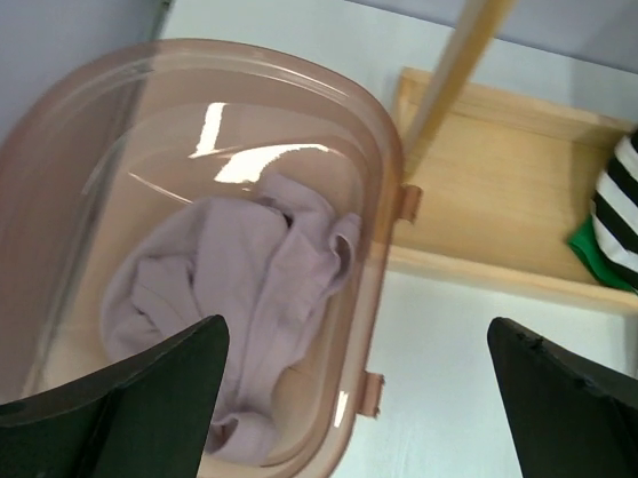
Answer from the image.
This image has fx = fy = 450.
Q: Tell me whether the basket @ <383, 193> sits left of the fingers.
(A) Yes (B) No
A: B
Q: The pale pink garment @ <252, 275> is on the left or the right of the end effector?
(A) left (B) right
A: A
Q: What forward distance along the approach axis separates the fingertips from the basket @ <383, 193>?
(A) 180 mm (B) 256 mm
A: B
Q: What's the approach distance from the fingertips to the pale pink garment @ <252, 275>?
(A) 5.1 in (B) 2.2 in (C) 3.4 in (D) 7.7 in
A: D
